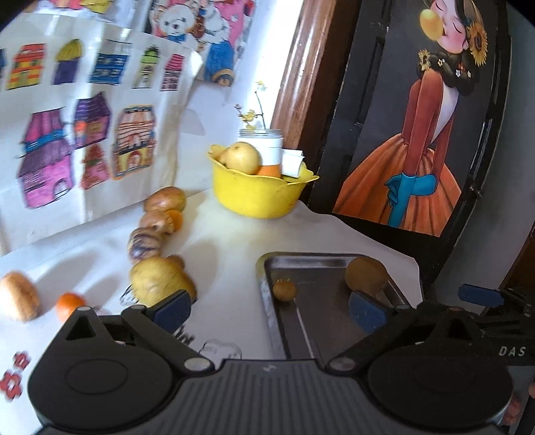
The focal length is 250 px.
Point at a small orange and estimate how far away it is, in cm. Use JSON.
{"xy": [175, 215], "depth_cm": 35.9}
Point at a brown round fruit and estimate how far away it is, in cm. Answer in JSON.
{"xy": [168, 198], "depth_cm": 36.7}
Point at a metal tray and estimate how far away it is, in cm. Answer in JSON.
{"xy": [314, 325], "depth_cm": 26.7}
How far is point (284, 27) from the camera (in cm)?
42.0
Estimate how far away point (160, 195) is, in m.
0.366
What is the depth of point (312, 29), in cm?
40.1
